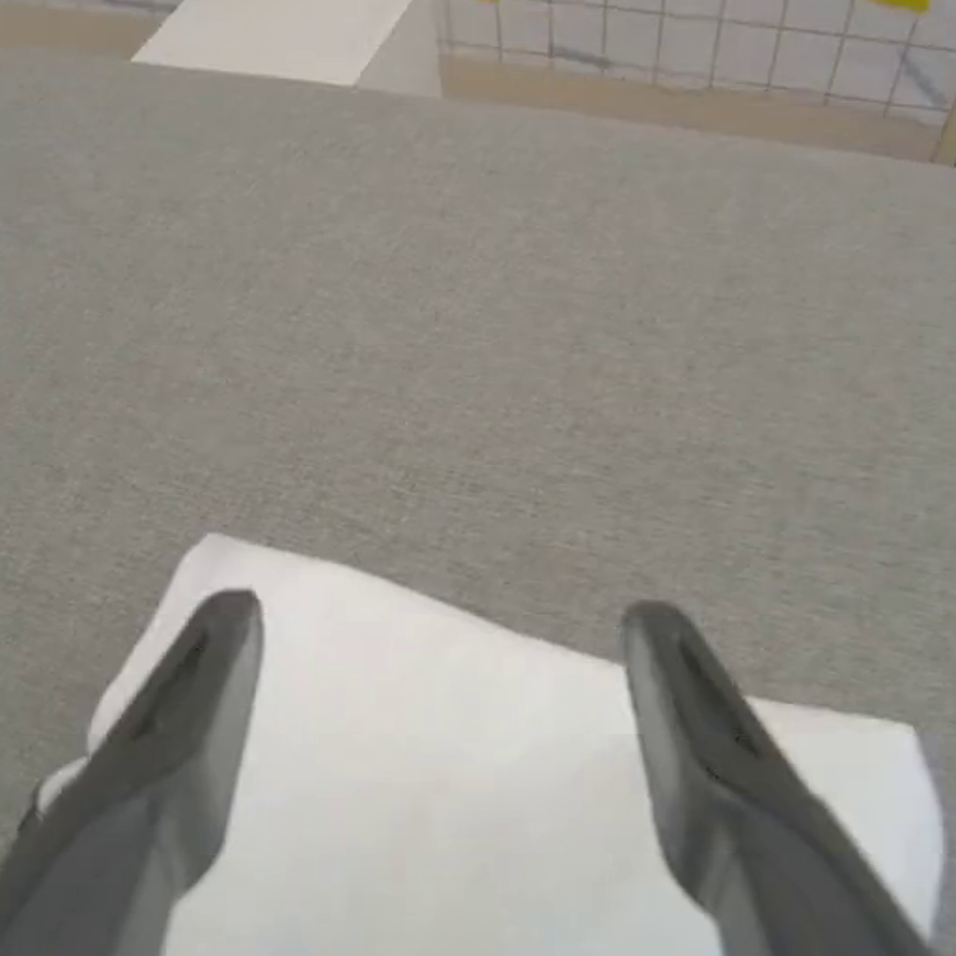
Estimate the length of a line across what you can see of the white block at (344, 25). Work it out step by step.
True size ≈ 24.5 cm
Edges: (178, 6), (436, 36)
Size in the image = √((436 − 178)² + (36 − 6)²) = 260 px
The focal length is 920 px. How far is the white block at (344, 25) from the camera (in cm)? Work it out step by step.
Depth = focal length × true size / size in the image = 920 × 24.5 / 260 = 86.7 cm
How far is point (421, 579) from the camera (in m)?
0.241
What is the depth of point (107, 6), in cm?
100.0
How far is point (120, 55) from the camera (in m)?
1.048
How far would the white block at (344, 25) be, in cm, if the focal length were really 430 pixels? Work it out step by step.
Depth = focal length × true size / size in the image = 430 × 24.5 / 260 = 40.5 cm
